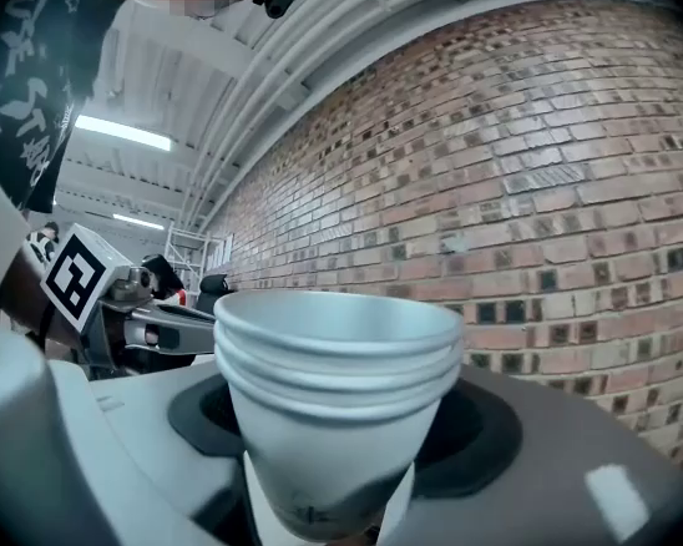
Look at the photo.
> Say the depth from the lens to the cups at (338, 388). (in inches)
The camera is 2 in from the cups at (338, 388).
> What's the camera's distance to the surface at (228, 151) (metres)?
The camera is 1.95 m from the surface at (228, 151).
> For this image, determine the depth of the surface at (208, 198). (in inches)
The surface at (208, 198) sits about 122 in away.
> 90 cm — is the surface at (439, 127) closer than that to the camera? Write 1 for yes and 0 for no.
1
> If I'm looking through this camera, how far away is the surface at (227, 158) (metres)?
It's 1.67 m away.
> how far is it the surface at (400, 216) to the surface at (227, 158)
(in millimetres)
My estimate is 2107 mm.
